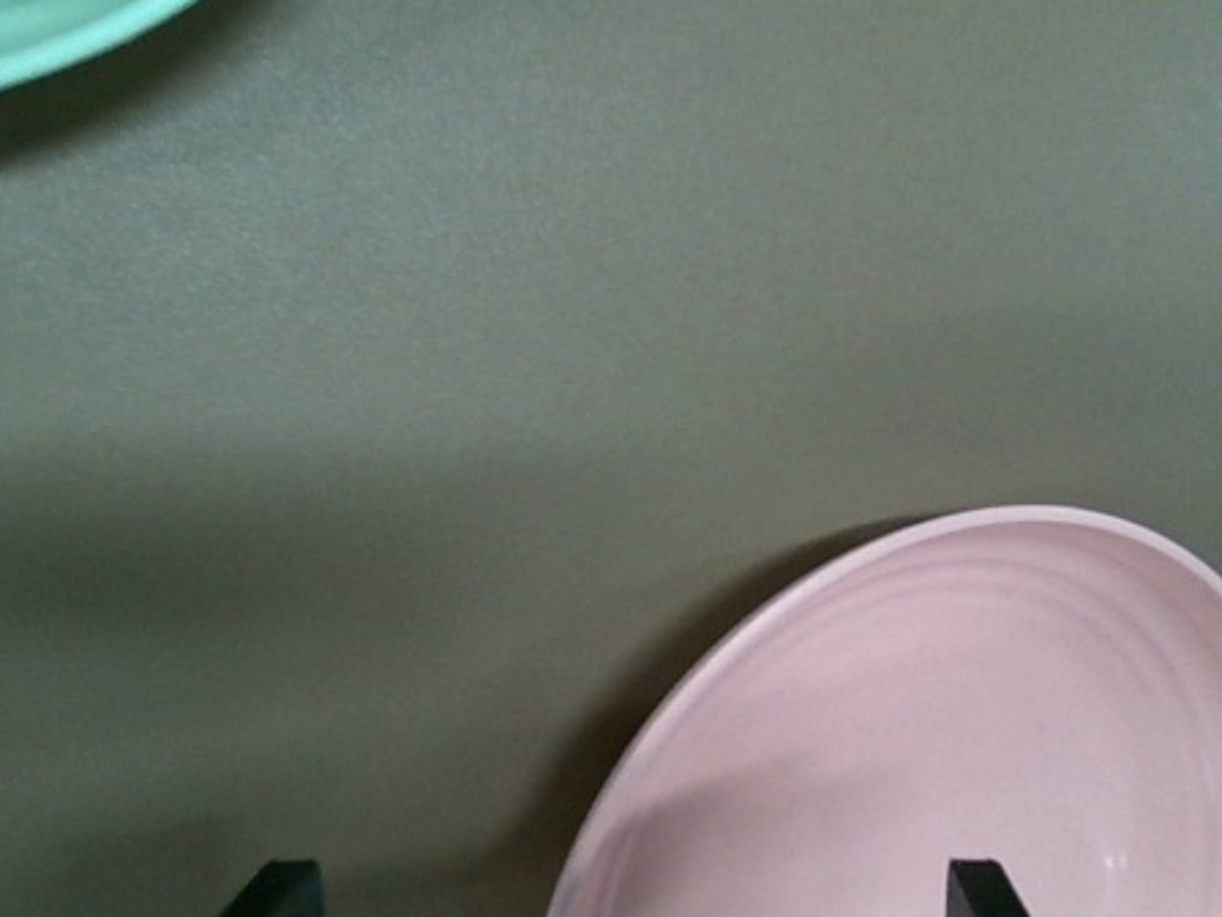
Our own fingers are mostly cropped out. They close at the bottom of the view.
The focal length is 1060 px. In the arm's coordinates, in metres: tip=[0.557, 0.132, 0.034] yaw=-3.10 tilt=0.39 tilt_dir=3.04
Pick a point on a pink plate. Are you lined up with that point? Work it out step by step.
Pink plate: at (1037, 691)
Where the gripper would land: (606, 838)
Gap right in the picture: about 0.110 m
Gap up in the picture: about 0.001 m
Picture right, in the arm's axes = (cos(yaw), sin(yaw)) = (cos(-3.10), sin(-3.10)) = (-0.999, -0.042)
Picture up, in the arm's axes = (-sin(yaw), cos(yaw)) = (0.042, -0.999)
Move = gap right * picture right + gap up * picture up = 0.110 * (-0.999, -0.042) + 0.001 * (0.042, -0.999) = (-0.110, -0.006) m
New position = tip + move = (0.557, 0.132) + (-0.110, -0.006) = (0.447, 0.126) m
Length of the move = sqrt((-0.110)^2 + (-0.006)^2) = 0.110 m
Lined up (within 0.02 m)? 0.110 >= 0.02, so no
